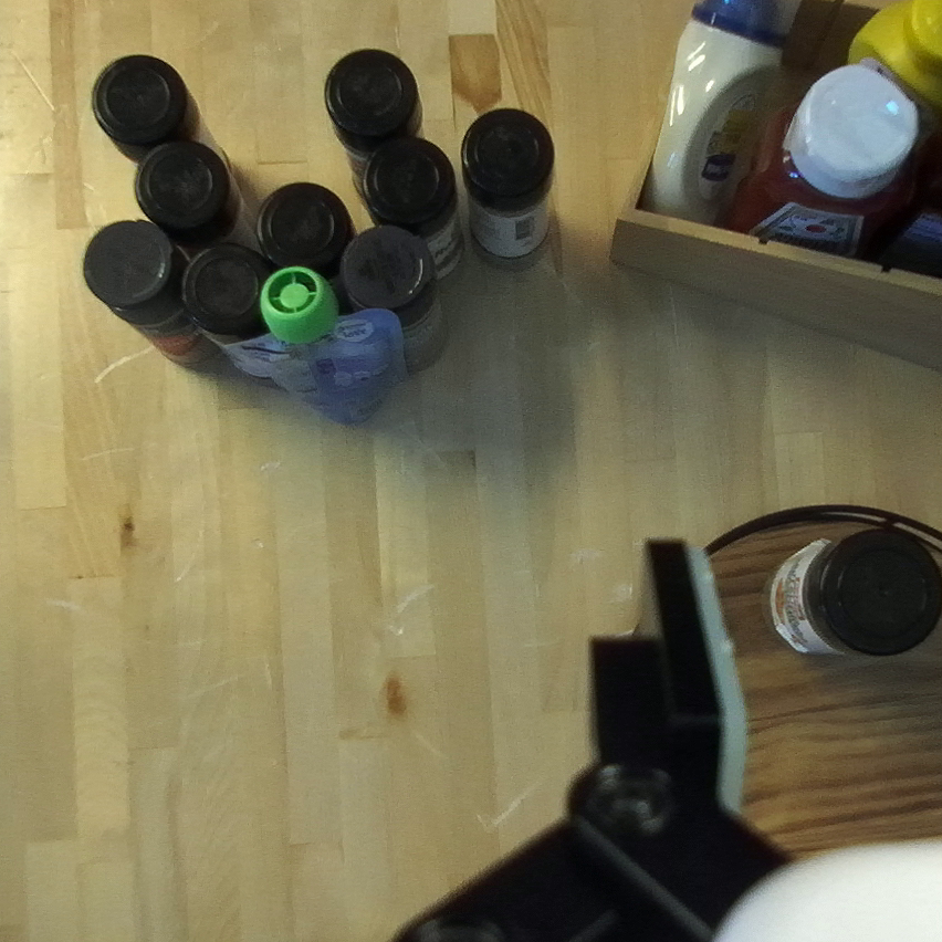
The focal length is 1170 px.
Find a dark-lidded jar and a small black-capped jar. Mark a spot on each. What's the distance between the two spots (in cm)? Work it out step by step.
Dark-lidded jar: pixel (505, 138), depth ≈ 55.5 cm
Small black-capped jar: pixel (373, 93), depth ≈ 55.5 cm
Difference in the image plane ≈ 6.7 cm
Depth difference = 55.5 - 55.5 = 0.0 cm
Total distance = √(difference in the image plane² + depth difference²) = √(6.7² + 0.0²) = 6.7 cm
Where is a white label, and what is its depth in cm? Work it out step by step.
Location: (822, 230)
Opposite edges: (764, 219), (860, 236)
Size in the image = √((860 - 764)² + (236 - 219)²) = 97 px
True size ≈ 4.9 cm
Distance = focal length × true size / size in the image = 1170 × 4.9 / 97 = 59.1 cm
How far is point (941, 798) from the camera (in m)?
0.62
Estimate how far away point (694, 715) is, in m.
0.11
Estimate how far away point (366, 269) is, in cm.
54.2
